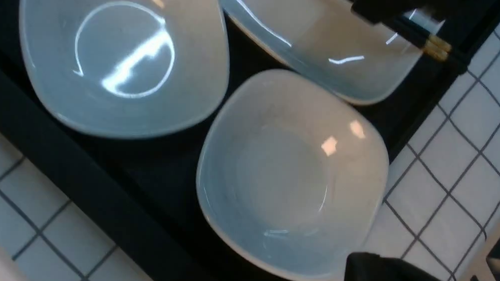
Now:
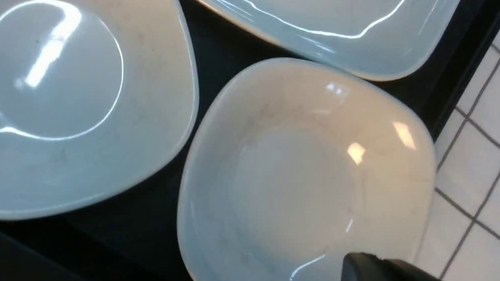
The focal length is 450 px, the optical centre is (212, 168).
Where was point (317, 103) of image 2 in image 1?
[307, 112]
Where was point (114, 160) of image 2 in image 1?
[158, 117]
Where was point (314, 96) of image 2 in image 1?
[306, 106]
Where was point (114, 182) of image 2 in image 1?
[156, 129]
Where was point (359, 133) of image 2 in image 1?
[334, 141]
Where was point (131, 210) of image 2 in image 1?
[160, 161]
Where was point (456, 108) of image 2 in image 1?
[409, 146]
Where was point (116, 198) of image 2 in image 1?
[151, 149]
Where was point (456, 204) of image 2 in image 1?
[403, 218]
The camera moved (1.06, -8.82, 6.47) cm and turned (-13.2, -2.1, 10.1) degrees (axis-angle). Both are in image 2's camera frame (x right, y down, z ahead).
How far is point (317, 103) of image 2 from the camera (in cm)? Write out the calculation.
Same point in image 1: (307, 112)
Lens distortion: small
With the camera's turn undone = (307, 112) rotated by (13.2, 2.1, -10.1) degrees = (309, -18)
Shift in y = -18 − 103 = -121 px
Pixels from centre = -18 − 168 = -186 px
Depth = (focal length × move down − pixels from centre × move ahead) ÷ shift = (450 × (-8.82) − (-186) × 6.47) ÷ (-121) = (-3969 − (-1203.42)) ÷ (-121) = -2765.58 ÷ (-121) = 22.9 cm
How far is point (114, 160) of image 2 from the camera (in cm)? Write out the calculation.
Same point in image 1: (158, 117)
Lens distortion: small
With the camera's turn undone = (158, 117) rotated by (13.2, 2.1, -10.1) degrees = (154, 18)
Shift in y = 18 − 160 = -142 px
Pixels from centre = 18 − 168 = -150 px
Depth = (focal length × move down − pixels from centre × move ahead) ÷ shift = (450 × (-8.82) − (-150) × 6.47) ÷ (-142) = (-3969 − (-970.5)) ÷ (-142) = -2998.5 ÷ (-142) = 21.1 cm
